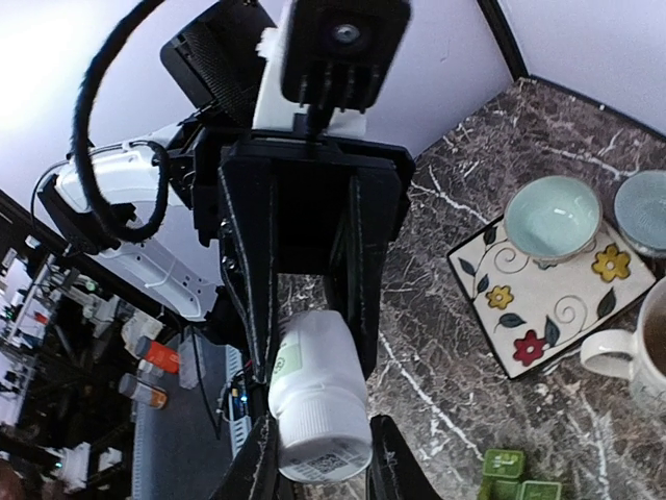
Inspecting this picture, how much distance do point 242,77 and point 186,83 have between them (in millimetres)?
46

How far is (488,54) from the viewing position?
24.35 inches

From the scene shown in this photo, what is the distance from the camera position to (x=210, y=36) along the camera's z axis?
6.48 inches

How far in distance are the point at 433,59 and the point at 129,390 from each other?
0.938m

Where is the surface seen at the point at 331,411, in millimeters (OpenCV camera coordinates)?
(2, 40, 82)

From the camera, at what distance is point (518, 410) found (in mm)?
317

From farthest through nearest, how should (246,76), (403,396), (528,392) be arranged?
(403,396) > (528,392) > (246,76)

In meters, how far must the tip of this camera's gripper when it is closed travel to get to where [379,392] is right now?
0.380

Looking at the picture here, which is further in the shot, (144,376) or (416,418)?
(144,376)

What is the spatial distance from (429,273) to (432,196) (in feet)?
0.512

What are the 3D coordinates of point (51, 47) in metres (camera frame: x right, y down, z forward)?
(-0.484, -0.362, 0.434)

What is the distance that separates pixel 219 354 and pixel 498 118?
729mm

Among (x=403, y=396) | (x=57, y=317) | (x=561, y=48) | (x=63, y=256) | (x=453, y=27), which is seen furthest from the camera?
(x=57, y=317)

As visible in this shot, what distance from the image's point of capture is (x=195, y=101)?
21.2cm

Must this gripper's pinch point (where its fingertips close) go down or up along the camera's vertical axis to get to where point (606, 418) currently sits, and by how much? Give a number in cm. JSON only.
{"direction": "down", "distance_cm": 11.4}

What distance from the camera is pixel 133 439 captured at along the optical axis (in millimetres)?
722

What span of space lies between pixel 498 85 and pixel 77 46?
0.842 m

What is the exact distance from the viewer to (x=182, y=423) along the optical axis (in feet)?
2.109

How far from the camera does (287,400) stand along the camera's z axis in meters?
0.089

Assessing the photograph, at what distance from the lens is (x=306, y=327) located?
110 mm

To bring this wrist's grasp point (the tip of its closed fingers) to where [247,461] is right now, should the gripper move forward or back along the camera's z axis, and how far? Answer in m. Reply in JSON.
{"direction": "back", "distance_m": 0.025}

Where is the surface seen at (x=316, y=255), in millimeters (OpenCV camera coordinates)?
(-3, 2, 175)

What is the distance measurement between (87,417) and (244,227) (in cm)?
315.5

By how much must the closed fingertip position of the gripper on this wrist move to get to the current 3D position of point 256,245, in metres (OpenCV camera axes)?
(-0.023, -0.054, 0.025)

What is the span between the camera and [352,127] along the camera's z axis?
160 millimetres

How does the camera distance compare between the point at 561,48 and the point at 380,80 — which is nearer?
the point at 380,80

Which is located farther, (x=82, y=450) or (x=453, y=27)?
(x=82, y=450)
